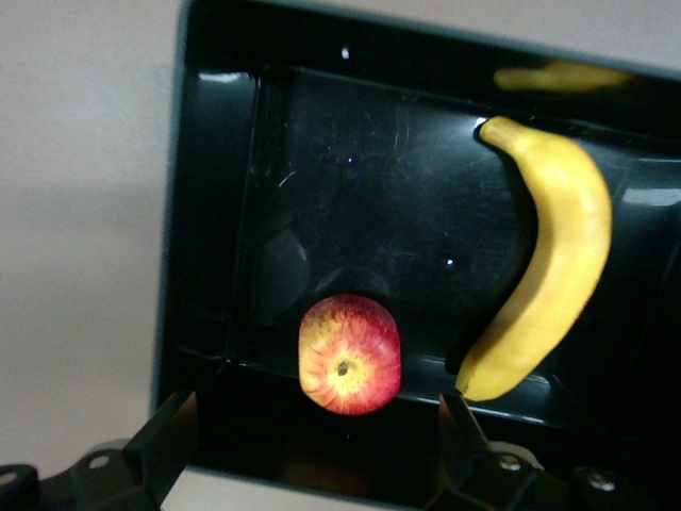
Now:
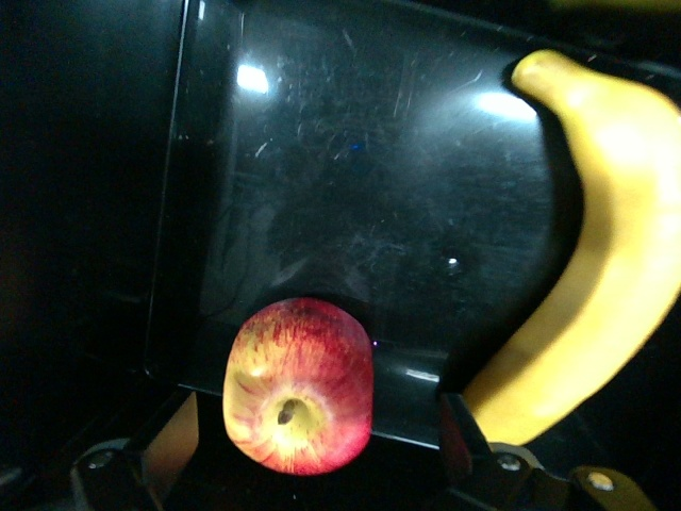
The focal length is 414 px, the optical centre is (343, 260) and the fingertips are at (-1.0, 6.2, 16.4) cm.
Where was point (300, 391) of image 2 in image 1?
[352, 351]
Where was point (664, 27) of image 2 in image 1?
[579, 97]
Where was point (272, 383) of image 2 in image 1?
[334, 347]
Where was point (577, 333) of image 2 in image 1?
[538, 304]
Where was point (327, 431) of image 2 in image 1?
[371, 379]
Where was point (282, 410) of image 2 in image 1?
[340, 367]
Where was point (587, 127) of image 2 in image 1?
[531, 165]
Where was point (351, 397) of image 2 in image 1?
[387, 353]
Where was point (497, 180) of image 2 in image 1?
[476, 202]
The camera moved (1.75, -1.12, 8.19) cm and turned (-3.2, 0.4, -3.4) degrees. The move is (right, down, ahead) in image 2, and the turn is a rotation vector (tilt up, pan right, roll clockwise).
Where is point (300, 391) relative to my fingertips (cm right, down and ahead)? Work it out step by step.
In image 1: (352, 351)
Lens distortion: small
With the camera's turn undone = (352, 351) rotated by (3.2, -0.4, 3.4) degrees = (344, 327)
Shift in y = 327 - 391 = -64 px
Pixels from centre = 327 - 260 = 67 px
Depth = (focal length * move down - pixels from centre * move ahead) / shift = (414 * (-1.12) - 67 * 8.19) / (-64) = (-463.68 - 548.73) / (-64) = -1012.41 / (-64) = 15.8 cm
Right of the camera = (x - centre x) * depth / focal length = (300 - 343) * 15.8 / 414 = -1.6 cm
Down from the camera = (y - centre y) * depth / focal length = (391 - 260) * 15.8 / 414 = 5.0 cm
Offset = (right, down, depth) - fingertips = (-1.6, 5.0, 15.8) - (-1.0, 6.2, 16.4) = (-0.6, -1.2, -0.6) cm
Between the fingers? maybe
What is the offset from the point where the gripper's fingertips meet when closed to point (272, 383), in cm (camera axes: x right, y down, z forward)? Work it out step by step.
In image 1: (334, 347)
Lens distortion: small
With the camera's turn undone = (334, 347) rotated by (3.2, -0.4, 3.4) degrees = (327, 322)
Shift in y = 322 - 383 = -61 px
Pixels from centre = 322 - 260 = 62 px
Depth = (focal length * move down - pixels from centre * move ahead) / shift = (414 * (-1.12) - 62 * 8.19) / (-61) = (-463.68 - 507.78) / (-61) = -971.46 / (-61) = 15.9 cm
Right of the camera = (x - centre x) * depth / focal length = (272 - 343) * 15.9 / 414 = -2.7 cm
Down from the camera = (y - centre y) * depth / focal length = (383 - 260) * 15.9 / 414 = 4.7 cm
Offset = (right, down, depth) - fingertips = (-2.7, 4.7, 15.9) - (-1.0, 6.2, 16.4) = (-1.7, -1.5, -0.5) cm
Between the fingers? maybe
